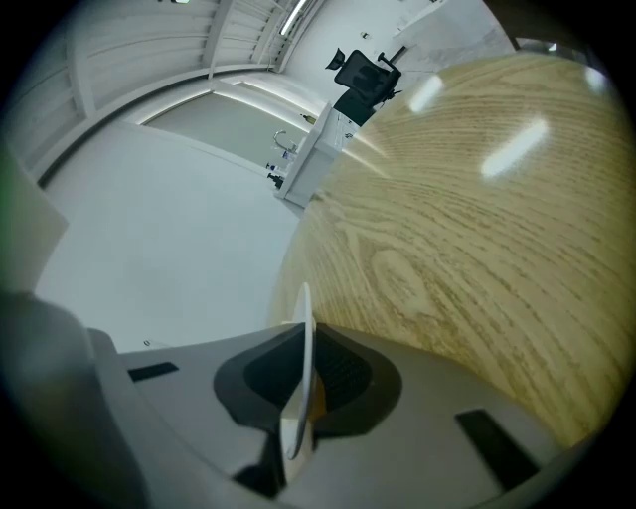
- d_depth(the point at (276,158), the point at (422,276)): 122.2cm
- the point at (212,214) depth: 69.0cm
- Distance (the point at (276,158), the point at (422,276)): 158.3cm
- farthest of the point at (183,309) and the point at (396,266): the point at (183,309)
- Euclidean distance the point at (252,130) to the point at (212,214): 129.0cm
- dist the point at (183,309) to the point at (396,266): 76.8cm
